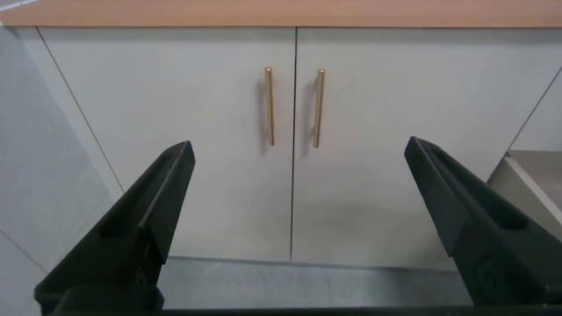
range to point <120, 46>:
0.431 m
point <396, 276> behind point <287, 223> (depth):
0.182 m
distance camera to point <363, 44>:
0.413 m
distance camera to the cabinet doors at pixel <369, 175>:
0.597 m
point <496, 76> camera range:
0.441 m
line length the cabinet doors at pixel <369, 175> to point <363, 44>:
0.281 m
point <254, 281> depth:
0.892 m
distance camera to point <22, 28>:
0.426 m
